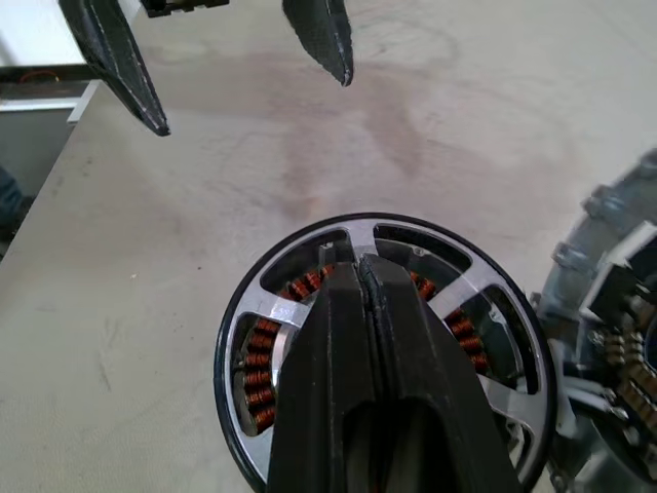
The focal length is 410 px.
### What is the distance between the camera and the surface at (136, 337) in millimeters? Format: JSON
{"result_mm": 153}

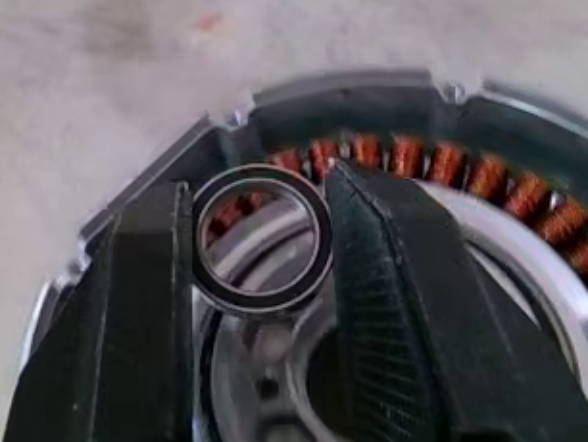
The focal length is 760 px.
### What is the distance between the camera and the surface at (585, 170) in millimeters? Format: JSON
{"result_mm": 116}

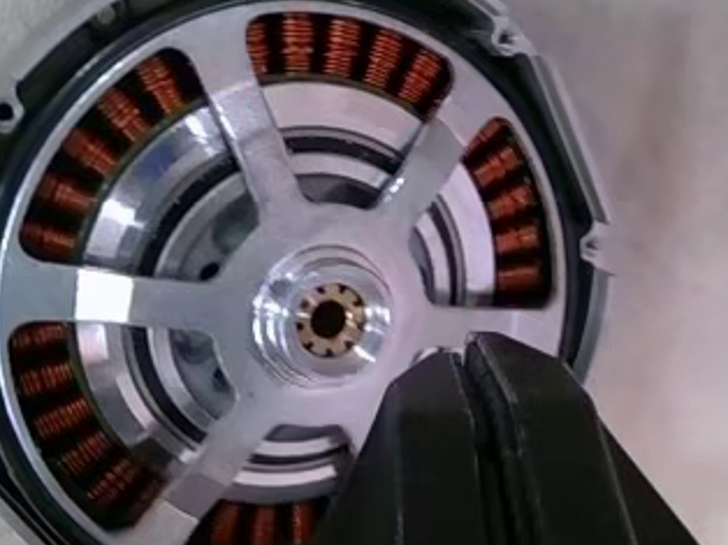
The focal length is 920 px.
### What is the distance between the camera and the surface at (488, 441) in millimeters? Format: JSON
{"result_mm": 76}

